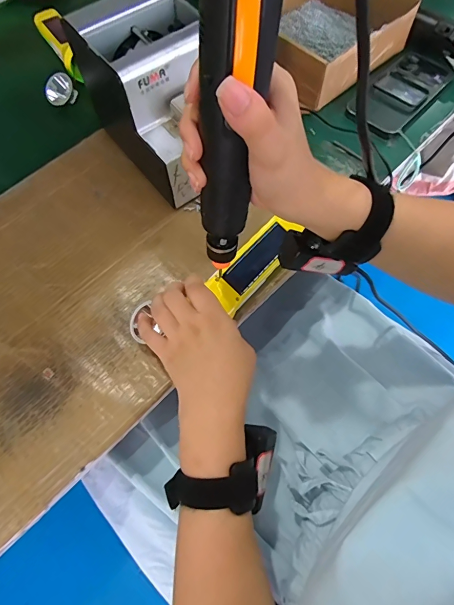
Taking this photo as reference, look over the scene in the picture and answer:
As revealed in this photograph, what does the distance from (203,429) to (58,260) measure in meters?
0.274

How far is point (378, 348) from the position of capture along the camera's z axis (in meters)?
0.475

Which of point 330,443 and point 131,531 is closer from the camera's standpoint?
point 330,443

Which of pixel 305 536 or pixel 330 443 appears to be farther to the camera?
pixel 330 443

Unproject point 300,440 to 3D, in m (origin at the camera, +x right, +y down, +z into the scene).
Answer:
(0.074, 0.141, 0.379)

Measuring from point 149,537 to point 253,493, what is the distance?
19.4cm

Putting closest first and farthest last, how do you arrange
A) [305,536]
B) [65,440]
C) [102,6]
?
[305,536] < [65,440] < [102,6]

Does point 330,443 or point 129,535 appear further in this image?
point 129,535

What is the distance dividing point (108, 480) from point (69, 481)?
9.0 cm

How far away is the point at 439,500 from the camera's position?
18.1cm

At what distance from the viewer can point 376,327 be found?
1.638 ft

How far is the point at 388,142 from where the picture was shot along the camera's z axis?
497mm

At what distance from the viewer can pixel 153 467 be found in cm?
41.7

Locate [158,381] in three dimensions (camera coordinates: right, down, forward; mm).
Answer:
(-69, 79, 375)

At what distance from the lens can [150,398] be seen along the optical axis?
369 millimetres

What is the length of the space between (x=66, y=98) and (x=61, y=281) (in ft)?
0.990

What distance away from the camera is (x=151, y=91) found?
14.84 inches

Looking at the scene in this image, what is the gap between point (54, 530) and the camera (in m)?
1.219

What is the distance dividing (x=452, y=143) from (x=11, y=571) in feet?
6.186

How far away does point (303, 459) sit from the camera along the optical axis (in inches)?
14.21

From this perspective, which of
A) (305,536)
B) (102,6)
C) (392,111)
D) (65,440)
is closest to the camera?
(305,536)

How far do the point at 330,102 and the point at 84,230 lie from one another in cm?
37.4

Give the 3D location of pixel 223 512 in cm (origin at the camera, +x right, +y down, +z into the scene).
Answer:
(-0.3, 15.3, 27.0)
